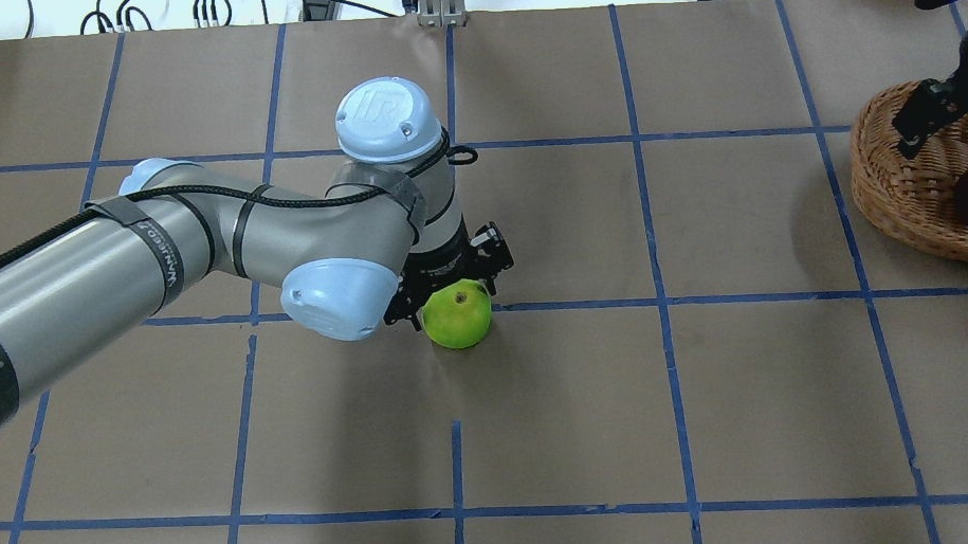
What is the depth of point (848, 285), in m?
0.87
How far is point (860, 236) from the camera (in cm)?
89.9
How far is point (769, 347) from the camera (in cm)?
84.0
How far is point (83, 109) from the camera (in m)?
1.04
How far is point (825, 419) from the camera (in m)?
0.81
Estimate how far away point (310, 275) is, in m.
0.51
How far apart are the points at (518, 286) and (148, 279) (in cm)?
51.0
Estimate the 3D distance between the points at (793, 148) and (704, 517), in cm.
49.5
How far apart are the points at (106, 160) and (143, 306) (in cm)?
62.1
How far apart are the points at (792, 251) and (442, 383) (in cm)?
45.6
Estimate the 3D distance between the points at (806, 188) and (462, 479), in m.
0.56
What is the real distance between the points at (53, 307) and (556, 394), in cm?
55.8
